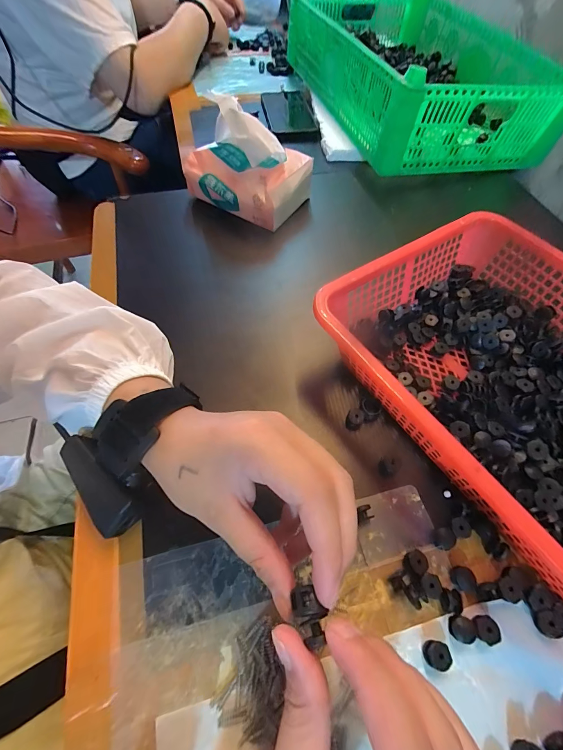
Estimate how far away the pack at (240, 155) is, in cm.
39.1
